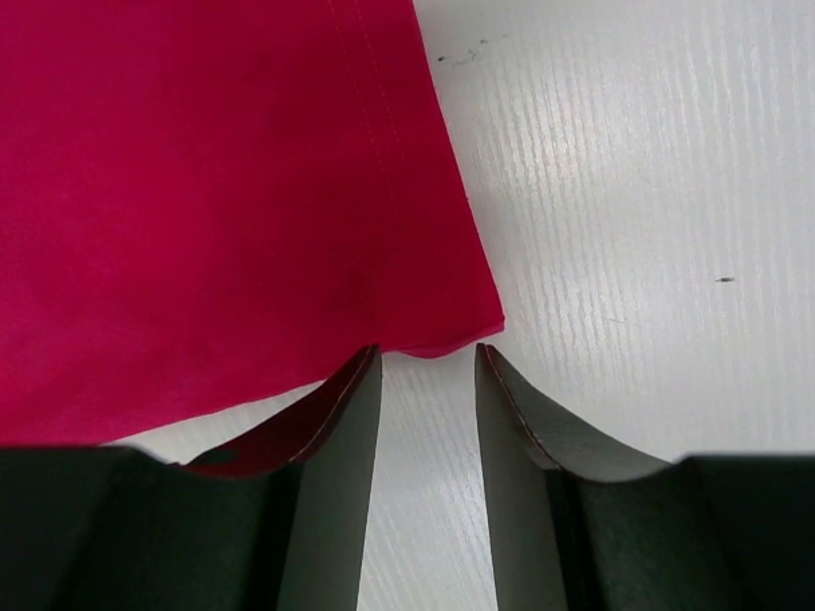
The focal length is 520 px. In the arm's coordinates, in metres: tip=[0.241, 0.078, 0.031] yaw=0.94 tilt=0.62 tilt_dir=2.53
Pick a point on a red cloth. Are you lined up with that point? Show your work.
Red cloth: pixel (233, 205)
Where the gripper would land, going straight down: (425, 332)
Error right in the image ≈ -0.057 m
Error up in the image ≈ 0.040 m
Image right, in the arm's axes = (cos(yaw), sin(yaw)) = (cos(0.94), sin(0.94)) = (0.590, 0.808)
Image up, in the arm's axes = (-sin(yaw), cos(yaw)) = (-0.808, 0.590)
Move = error right * image right + error up * image up = -0.057 * (0.590, 0.808) + 0.040 * (-0.808, 0.590) = (-0.066, -0.022) m
New position = tip + move = (0.241, 0.078) + (-0.066, -0.022) = (0.175, 0.056) m
Distance to move = sqrt((-0.066)^2 + (-0.022)^2) = 0.070 m
Lined up (within 0.02 m)? 0.070 >= 0.02, so no
